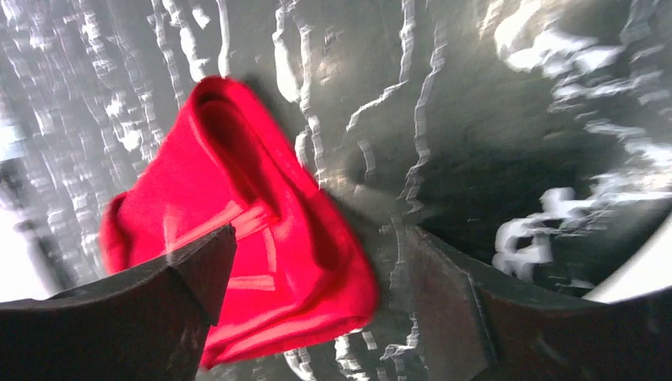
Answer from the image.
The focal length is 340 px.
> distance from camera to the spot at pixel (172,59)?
209 mm
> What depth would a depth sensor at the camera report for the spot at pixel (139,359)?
74 mm
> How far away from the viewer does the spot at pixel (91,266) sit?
459 mm
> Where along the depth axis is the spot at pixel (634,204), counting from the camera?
104 mm
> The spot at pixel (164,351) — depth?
85 mm
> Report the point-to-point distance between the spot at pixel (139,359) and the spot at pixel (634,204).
142 mm
